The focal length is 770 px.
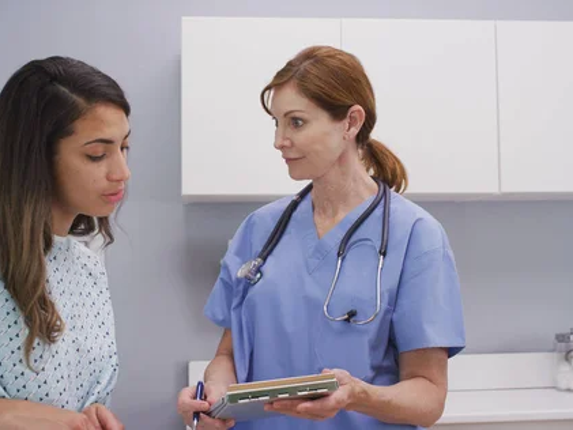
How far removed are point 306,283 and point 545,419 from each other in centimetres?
117

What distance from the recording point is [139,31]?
2714 mm

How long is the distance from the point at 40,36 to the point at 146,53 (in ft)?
1.24

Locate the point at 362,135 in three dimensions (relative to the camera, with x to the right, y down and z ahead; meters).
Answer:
(0.16, -0.17, 1.61)

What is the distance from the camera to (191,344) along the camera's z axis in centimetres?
269

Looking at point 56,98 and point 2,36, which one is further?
point 2,36

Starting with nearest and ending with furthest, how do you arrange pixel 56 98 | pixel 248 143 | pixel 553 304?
pixel 56 98 → pixel 248 143 → pixel 553 304

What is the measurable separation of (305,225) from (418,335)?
0.35 meters

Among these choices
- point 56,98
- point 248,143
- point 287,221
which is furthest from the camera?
point 248,143

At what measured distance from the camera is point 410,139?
2.46 meters

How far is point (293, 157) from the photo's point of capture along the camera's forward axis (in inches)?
60.8

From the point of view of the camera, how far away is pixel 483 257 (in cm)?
285

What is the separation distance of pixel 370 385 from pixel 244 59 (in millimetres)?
1369

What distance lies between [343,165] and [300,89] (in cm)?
18

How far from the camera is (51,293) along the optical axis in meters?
1.24

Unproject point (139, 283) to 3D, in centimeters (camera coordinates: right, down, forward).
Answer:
(-52, 24, 268)

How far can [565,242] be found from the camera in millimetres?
2895

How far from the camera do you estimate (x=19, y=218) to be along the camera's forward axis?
1.10 m

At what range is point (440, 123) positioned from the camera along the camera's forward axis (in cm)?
248

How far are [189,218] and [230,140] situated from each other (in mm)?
424

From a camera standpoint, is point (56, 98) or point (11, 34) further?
point (11, 34)

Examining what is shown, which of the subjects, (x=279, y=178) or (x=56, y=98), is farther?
(x=279, y=178)

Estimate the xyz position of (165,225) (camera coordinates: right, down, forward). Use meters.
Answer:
(-0.43, 0.04, 2.69)
